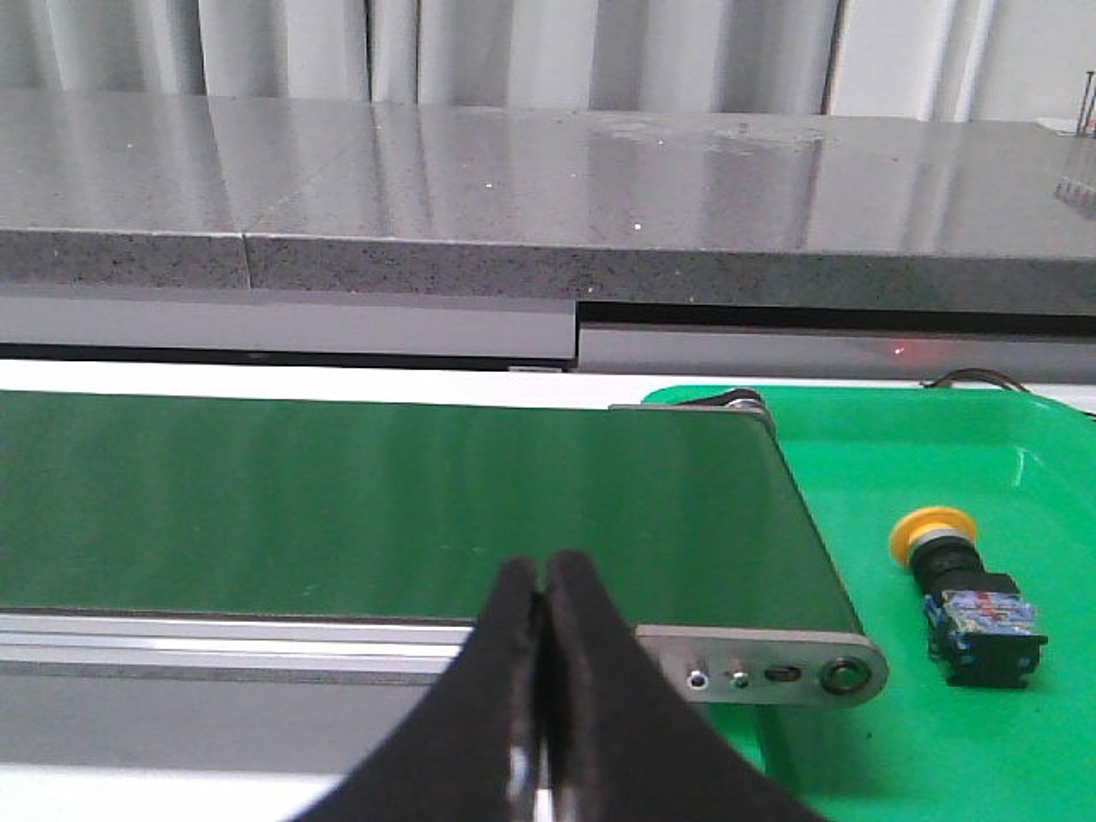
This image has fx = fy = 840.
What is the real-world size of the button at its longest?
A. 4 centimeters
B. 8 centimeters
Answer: B
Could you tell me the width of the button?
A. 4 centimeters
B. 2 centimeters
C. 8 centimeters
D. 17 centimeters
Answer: A
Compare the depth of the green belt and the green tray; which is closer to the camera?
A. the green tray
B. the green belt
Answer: B
